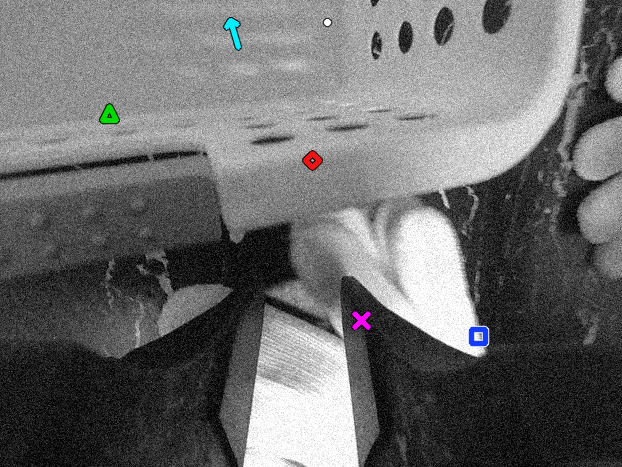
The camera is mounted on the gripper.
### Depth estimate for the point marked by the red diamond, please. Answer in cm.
5.9

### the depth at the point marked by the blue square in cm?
18.0

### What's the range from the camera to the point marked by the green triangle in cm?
11.9

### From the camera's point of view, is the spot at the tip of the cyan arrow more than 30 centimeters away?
No.

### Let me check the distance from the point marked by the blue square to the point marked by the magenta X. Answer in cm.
10.9

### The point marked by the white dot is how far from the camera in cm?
12.9

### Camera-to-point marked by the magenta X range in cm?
9.9

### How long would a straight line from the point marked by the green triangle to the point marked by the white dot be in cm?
7.8

